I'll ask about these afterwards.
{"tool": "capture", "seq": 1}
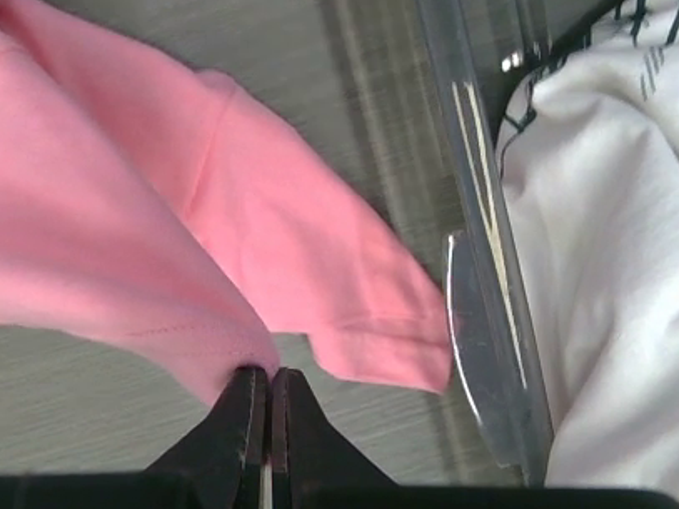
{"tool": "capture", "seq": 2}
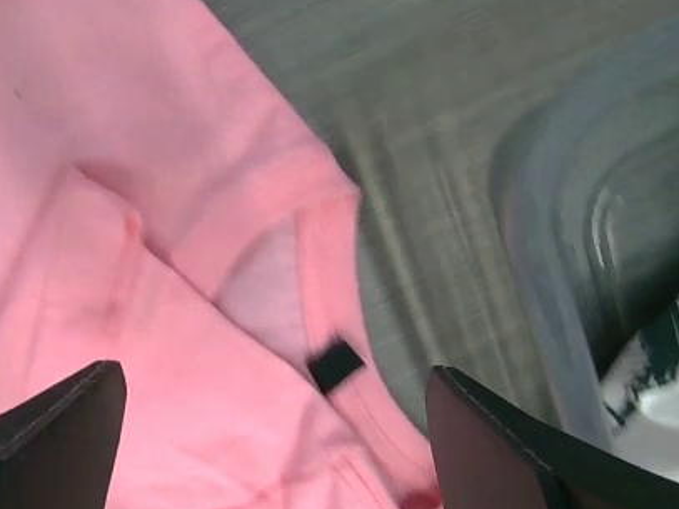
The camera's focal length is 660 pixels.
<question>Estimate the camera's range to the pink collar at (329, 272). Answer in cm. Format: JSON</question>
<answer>{"result_cm": 25.2}</answer>
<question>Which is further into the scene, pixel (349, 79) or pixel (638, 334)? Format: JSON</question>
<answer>{"result": "pixel (638, 334)"}</answer>
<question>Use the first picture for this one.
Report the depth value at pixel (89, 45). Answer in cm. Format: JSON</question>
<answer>{"result_cm": 27.9}</answer>
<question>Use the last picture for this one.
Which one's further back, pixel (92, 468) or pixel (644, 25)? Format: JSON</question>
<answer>{"result": "pixel (644, 25)"}</answer>
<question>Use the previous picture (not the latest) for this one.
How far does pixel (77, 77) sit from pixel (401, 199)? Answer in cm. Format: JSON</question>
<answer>{"result_cm": 15.3}</answer>
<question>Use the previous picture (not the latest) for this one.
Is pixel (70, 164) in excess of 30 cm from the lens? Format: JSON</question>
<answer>{"result": false}</answer>
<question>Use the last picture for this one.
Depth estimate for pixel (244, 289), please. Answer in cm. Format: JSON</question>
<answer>{"result_cm": 24.6}</answer>
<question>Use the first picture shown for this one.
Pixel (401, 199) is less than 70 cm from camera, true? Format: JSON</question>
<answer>{"result": true}</answer>
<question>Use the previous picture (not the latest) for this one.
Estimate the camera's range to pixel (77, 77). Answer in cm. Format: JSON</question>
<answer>{"result_cm": 27.8}</answer>
